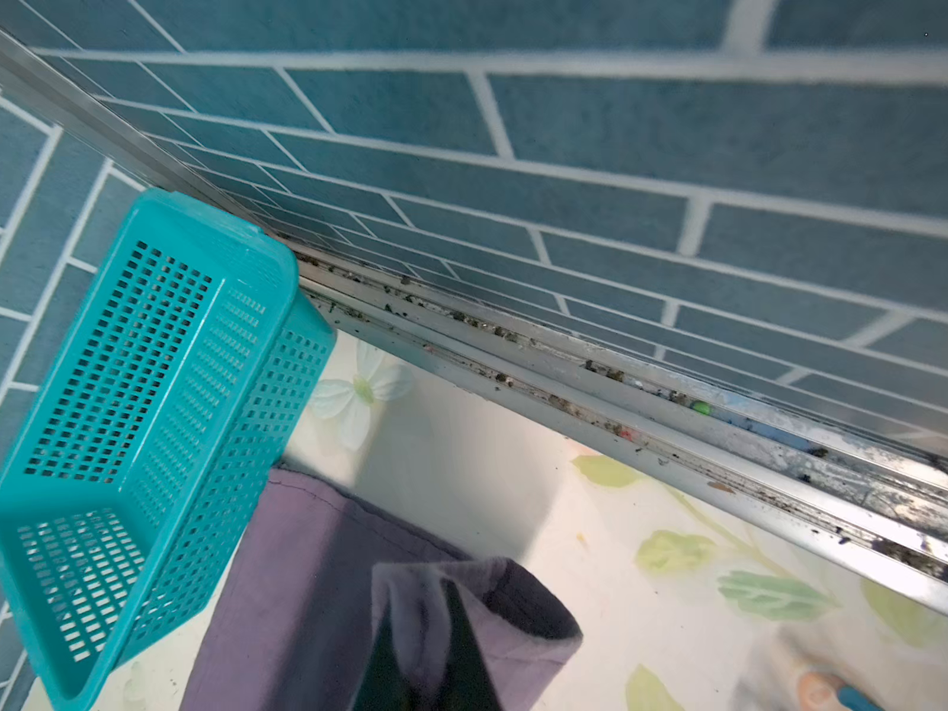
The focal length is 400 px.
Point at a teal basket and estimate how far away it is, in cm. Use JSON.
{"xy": [175, 391], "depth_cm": 47.2}
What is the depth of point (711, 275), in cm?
15.7
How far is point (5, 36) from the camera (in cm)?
29.1
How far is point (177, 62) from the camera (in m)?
0.202
